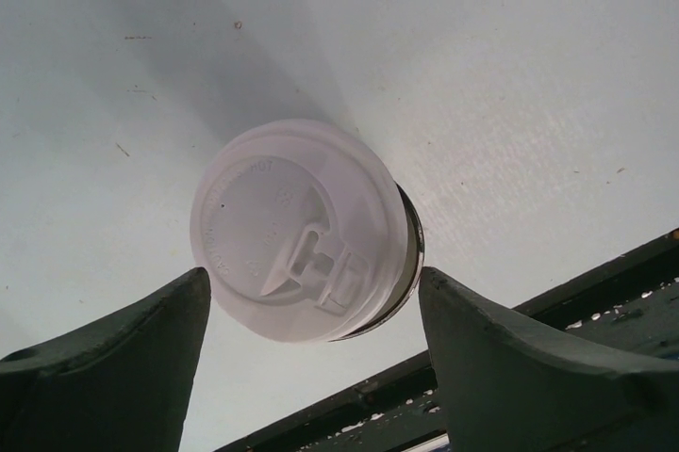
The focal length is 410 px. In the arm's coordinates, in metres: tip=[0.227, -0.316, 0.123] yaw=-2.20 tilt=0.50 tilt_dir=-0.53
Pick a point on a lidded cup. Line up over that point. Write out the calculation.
Lidded cup: at (298, 226)
Spot straight below the gripper: (313, 274)
Offset right in the image ≈ -0.005 m
Offset up in the image ≈ 0.016 m
Image right, in the arm's axes = (cos(yaw), sin(yaw)) = (cos(-2.20), sin(-2.20)) = (-0.589, -0.808)
Image up, in the arm's axes = (-sin(yaw), cos(yaw)) = (0.808, -0.589)
Move = offset right * image right + offset up * image up = -0.005 * (-0.589, -0.808) + 0.016 * (0.808, -0.589) = (0.016, -0.005) m
Target = tip + move = (0.227, -0.316) + (0.016, -0.005) = (0.243, -0.321) m
Length of the move = sqrt(0.016^2 + (-0.005)^2) = 0.017 m
Lined up before moving (within 0.02 m)? 0.017 < 0.02, so yes
